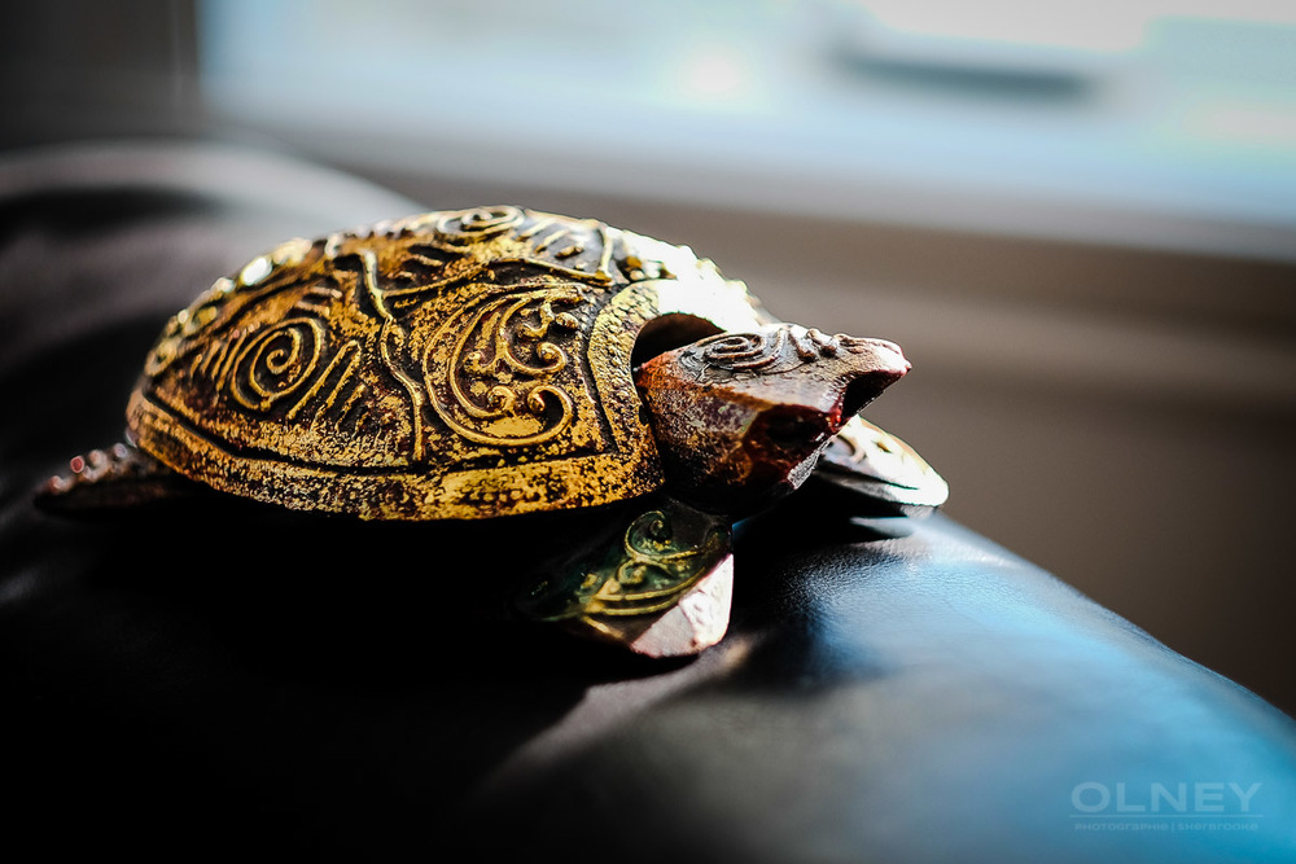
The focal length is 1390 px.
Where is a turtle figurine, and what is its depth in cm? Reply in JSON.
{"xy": [511, 407], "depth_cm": 18.5}
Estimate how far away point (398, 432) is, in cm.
18.6
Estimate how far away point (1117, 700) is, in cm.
17.8
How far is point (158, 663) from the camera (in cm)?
19.2
